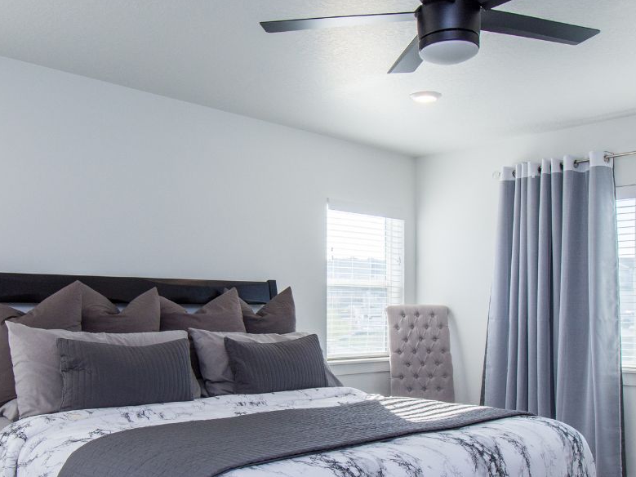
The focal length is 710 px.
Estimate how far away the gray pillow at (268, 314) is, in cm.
430.1
